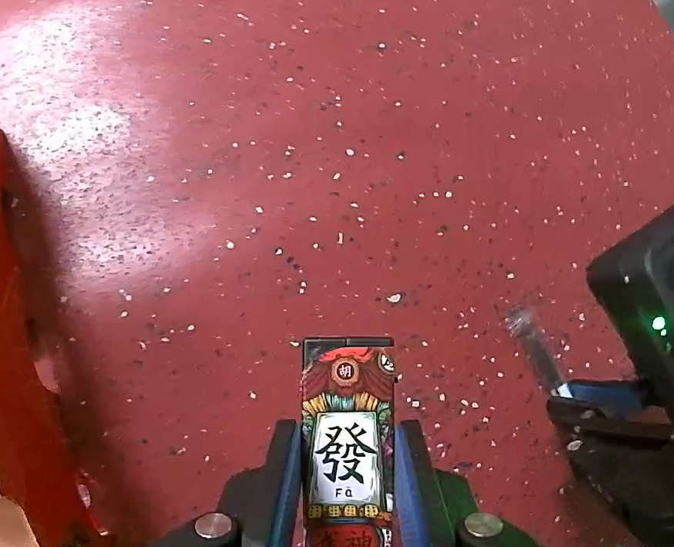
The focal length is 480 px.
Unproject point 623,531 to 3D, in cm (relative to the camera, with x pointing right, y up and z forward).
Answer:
(20.2, -17.7, 25.2)

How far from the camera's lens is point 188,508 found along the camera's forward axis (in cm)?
21.3

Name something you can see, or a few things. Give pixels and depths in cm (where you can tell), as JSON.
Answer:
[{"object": "small printed box", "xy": [347, 453], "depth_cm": 11.2}, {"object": "clear-capped pen", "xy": [530, 342]}, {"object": "red speckled table", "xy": [279, 115], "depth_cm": 26.4}]

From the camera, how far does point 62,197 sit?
0.763 feet

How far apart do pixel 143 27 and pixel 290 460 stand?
284 millimetres

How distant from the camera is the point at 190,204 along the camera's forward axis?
0.801ft

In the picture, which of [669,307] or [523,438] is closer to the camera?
[669,307]

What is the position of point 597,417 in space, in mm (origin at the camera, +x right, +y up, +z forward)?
(124, -67, 195)

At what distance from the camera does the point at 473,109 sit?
29.0 centimetres

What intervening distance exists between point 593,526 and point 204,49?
15.65 inches

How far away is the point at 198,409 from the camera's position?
224mm

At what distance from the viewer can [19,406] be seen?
0.161 metres

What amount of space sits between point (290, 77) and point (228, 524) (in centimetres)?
25.6

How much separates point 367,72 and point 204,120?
10.4 centimetres

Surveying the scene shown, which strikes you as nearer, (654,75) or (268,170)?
(268,170)

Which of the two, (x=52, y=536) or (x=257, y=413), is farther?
(x=257, y=413)

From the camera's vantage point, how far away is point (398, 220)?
263mm

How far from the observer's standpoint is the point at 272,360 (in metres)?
0.236
